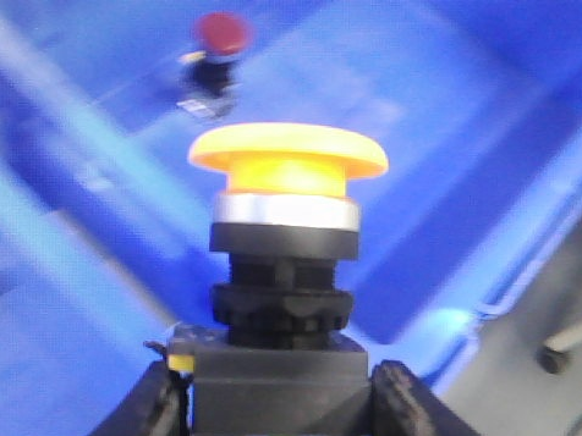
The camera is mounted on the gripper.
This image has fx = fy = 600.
Operator: Moving the red button at 221,31 and the yellow button at 265,158 only sideways so that one eclipses the other as seen from the camera, which gets eclipsed, the yellow button at 265,158 or the red button at 221,31?
Options: the yellow button | the red button
Robot: the red button
Operator: If depth keying removed only the more distant of the red button at 221,31 and the yellow button at 265,158, would the yellow button at 265,158 stay in the picture?
Options: no | yes
Robot: yes
